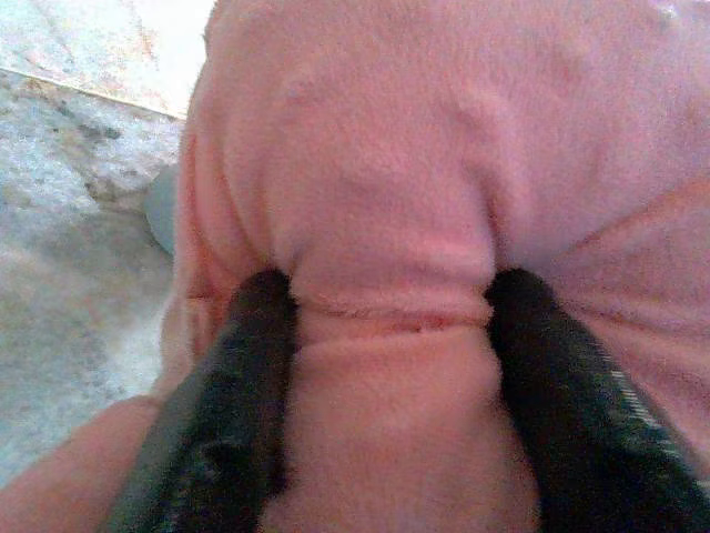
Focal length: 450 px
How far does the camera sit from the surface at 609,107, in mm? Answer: 73 millimetres
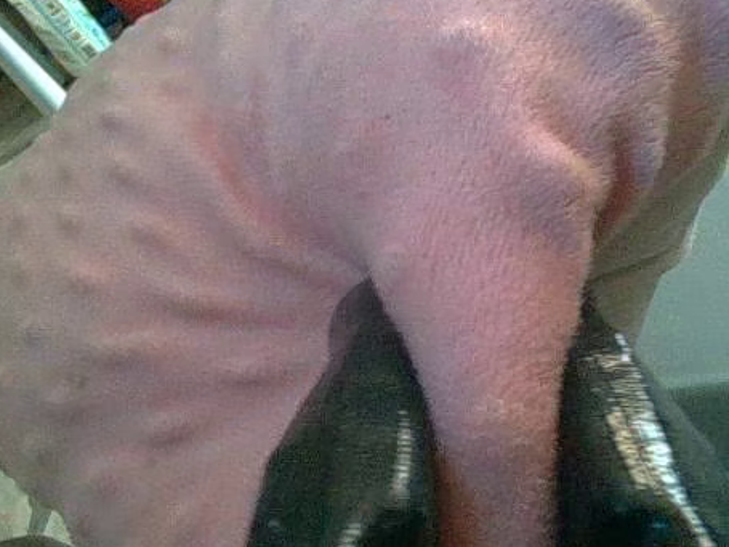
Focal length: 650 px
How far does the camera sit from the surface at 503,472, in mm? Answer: 60 millimetres
